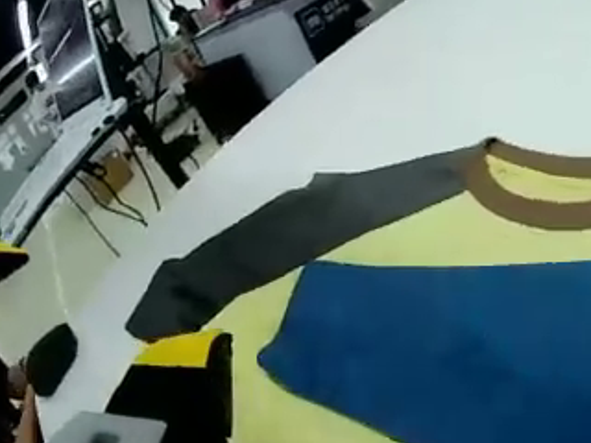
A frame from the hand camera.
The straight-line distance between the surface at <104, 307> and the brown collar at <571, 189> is 453 mm.
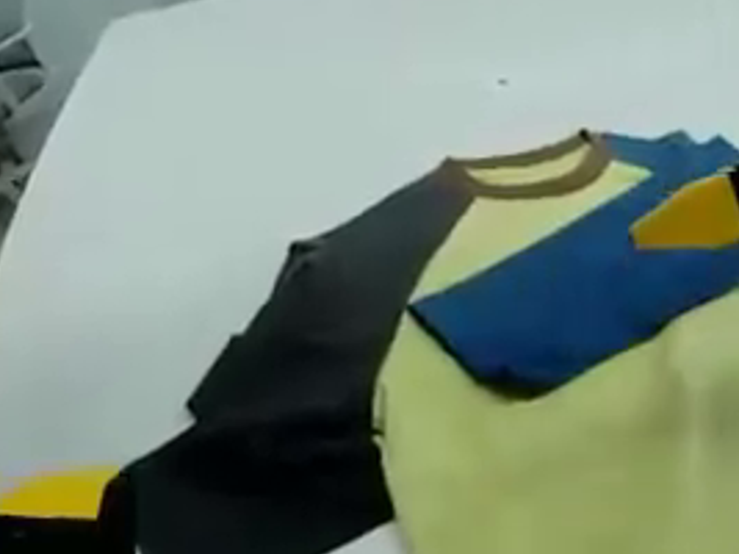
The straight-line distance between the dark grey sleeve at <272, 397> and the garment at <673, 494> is 195 mm.
